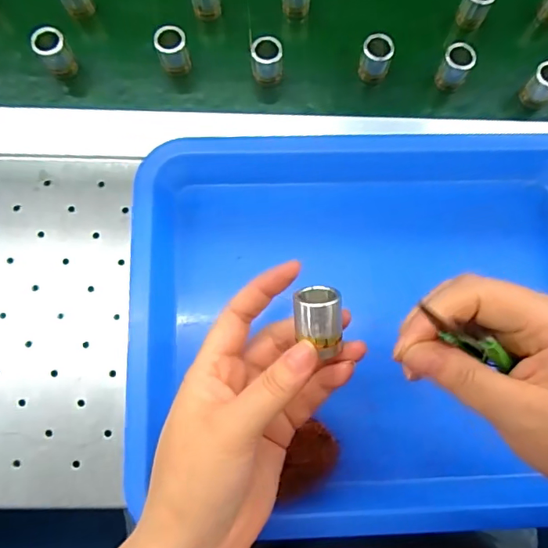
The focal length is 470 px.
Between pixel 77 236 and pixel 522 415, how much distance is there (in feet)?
1.005

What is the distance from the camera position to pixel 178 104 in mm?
376

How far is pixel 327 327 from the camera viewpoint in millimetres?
220

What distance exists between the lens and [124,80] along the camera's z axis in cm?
38.2

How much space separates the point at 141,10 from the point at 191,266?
211 millimetres

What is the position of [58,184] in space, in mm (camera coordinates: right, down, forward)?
(-160, -67, 358)

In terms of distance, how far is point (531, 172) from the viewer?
33.4cm

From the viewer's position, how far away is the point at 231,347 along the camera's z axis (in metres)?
0.236

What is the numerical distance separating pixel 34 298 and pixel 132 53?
0.684ft

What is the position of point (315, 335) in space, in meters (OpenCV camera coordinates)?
(0.020, 0.029, 0.220)

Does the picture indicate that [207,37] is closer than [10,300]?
No

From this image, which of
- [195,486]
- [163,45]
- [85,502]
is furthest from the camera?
[163,45]

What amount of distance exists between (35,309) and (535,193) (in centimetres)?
37.2

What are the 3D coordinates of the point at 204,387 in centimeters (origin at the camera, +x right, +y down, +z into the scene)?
(-3.3, 5.5, 22.6)

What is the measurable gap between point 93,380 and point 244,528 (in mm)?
160

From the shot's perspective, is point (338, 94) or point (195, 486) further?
point (338, 94)

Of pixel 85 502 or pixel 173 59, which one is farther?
pixel 173 59

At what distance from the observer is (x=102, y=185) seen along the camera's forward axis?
354 mm

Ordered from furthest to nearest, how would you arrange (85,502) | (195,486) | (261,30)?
(261,30)
(85,502)
(195,486)

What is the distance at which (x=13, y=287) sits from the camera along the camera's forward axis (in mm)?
339

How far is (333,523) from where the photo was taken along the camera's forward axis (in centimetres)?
28.9

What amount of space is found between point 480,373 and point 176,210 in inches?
9.00

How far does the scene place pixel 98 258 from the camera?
1.131ft
